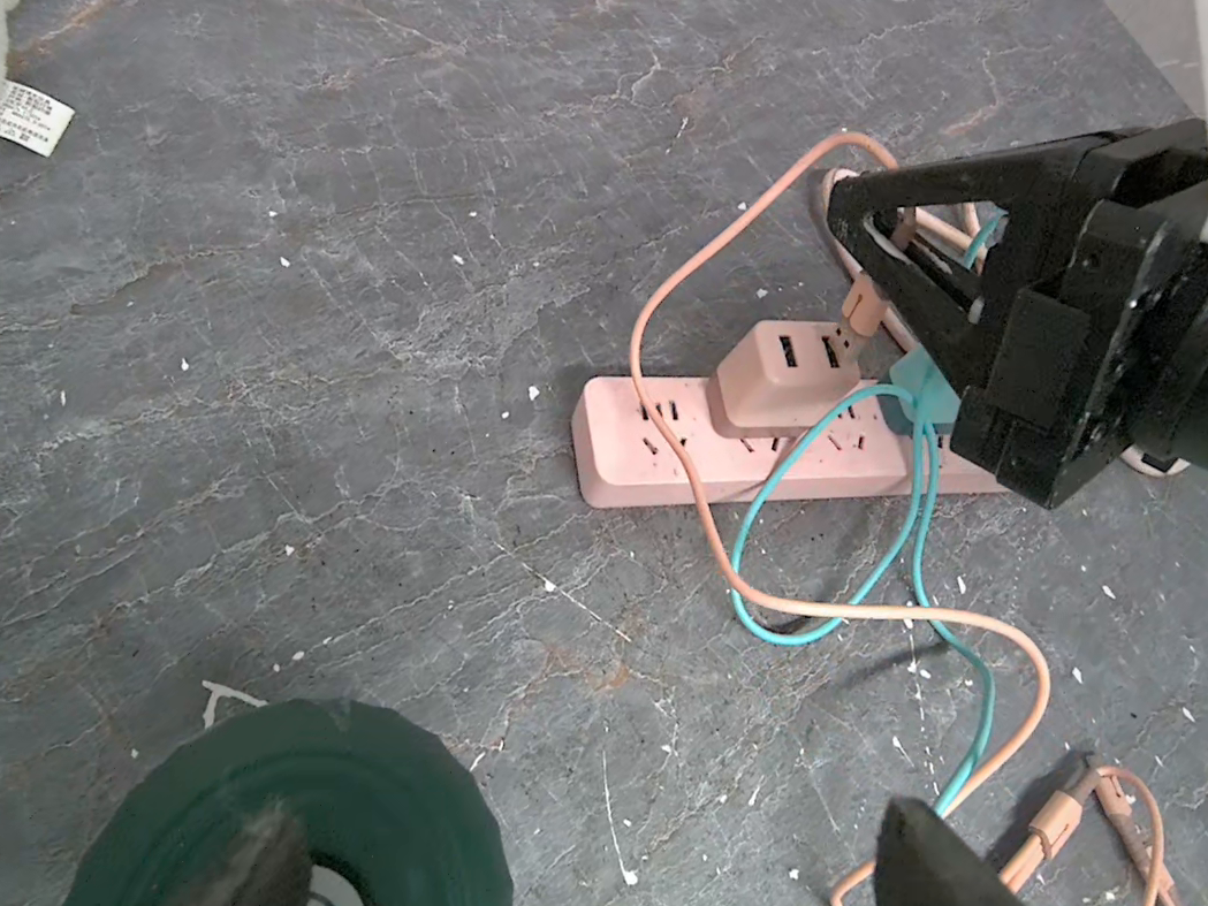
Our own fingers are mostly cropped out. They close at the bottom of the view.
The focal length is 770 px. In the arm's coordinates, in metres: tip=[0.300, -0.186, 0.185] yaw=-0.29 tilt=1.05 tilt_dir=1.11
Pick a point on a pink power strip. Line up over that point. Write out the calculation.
Pink power strip: pixel (628, 463)
Where the gripper would land: (496, 886)
Error right in the picture ≈ 0.056 m
Error up in the picture ≈ 0.135 m
Picture right, in the arm's axes = (cos(yaw), sin(yaw)) = (cos(-0.29), sin(-0.29)) = (0.958, -0.286)
Picture up, in the arm's axes = (-sin(yaw), cos(yaw)) = (0.286, 0.958)
Move = error right × picture right + error up × picture up = 0.056 × (0.958, -0.286) + 0.135 × (0.286, 0.958) = (0.092, 0.113) m
Goal = tip + move = (0.300, -0.186) + (0.092, 0.113) = (0.392, -0.073) m
Distance to move = √(0.092² + 0.113²) = 0.146 m
Already lined up (within 0.02 m)? 0.146 ≥ 0.02, so no
